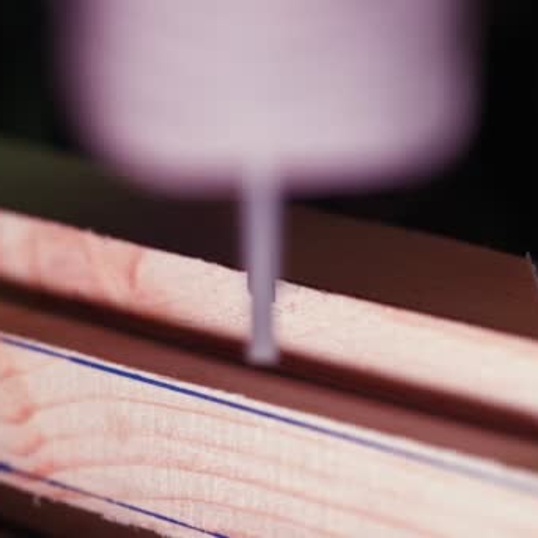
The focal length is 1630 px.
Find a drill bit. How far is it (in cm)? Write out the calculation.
Location: (261, 255)
Opposite edges: (260, 161), (263, 365)
Size in the image = √((263 - 260)² + (365 - 161)²) = 204 px
Real size ≈ 2.2 cm
Depth = focal length · real size / size in the image = 1630 · 2.2 / 204 = 17.6 cm
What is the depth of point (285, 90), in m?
0.136
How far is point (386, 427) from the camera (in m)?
0.172
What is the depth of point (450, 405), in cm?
17.5
